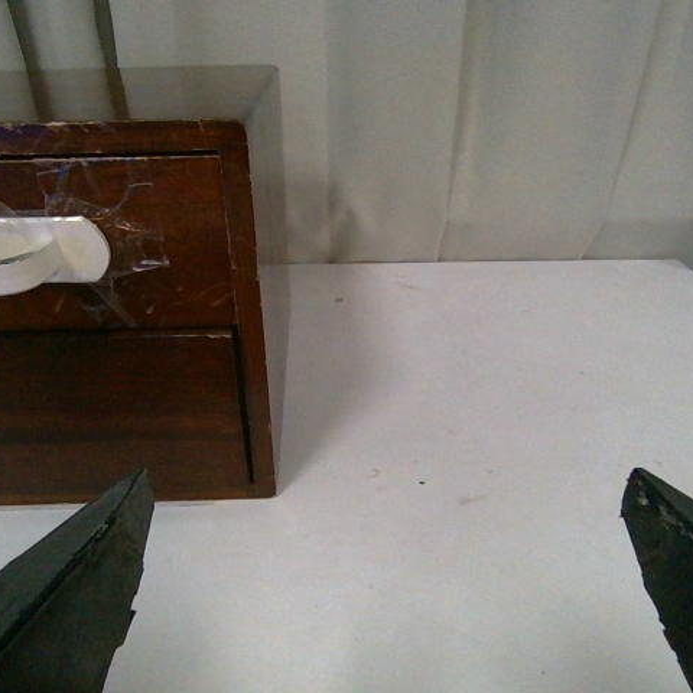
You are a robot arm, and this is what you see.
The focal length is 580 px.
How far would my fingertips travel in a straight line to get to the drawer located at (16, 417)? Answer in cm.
about 27 cm

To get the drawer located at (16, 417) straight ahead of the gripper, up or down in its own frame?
down

